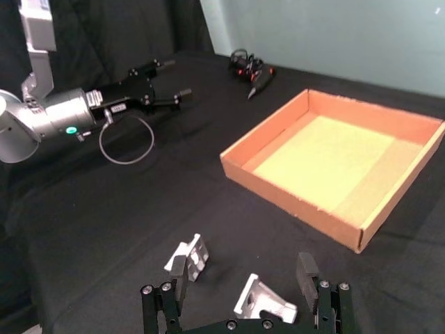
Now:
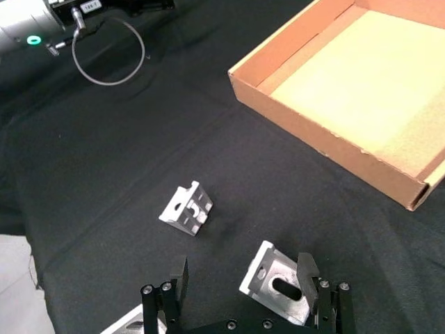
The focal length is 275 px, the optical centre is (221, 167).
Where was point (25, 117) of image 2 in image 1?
[41, 190]
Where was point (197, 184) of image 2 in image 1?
[198, 236]
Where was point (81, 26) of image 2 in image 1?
[110, 122]
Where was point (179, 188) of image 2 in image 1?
[181, 243]
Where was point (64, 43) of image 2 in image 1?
[90, 132]
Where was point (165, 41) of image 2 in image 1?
[166, 132]
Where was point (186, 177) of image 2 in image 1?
[186, 236]
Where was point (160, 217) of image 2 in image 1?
[165, 267]
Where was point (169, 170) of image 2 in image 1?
[171, 231]
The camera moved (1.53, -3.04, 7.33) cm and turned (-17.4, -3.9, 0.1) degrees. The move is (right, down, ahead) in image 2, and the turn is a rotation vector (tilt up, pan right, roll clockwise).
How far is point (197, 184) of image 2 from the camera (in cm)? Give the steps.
In image 1: (198, 236)
Lens distortion: small
Without the rotation = (198, 236) rotated by (17.4, 3.9, -0.1) degrees = (217, 151)
Shift in y = 151 - 184 = -33 px
Pixels from centre = 151 - 167 = -16 px
Depth = (focal length * move down - pixels from centre * move ahead) / shift = (275 * (-3.04) - (-16) * 7.33) / (-33) = (-836 - (-117.28)) / (-33) = -718.72 / (-33) = 21.8 cm
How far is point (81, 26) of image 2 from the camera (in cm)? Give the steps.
In image 1: (110, 122)
Lens distortion: small
Without the rotation = (110, 122) rotated by (17.4, 3.9, -0.1) degrees = (121, 31)
Shift in x = 121 - 81 = 40 px
Pixels from centre = 121 - 221 = -100 px
Depth = (focal length * move right - pixels from centre * move ahead) / shift = (275 * 1.53 - (-100) * 7.33) / 40 = (420.75 - (-733)) / 40 = 1153.75 / 40 = 28.8 cm
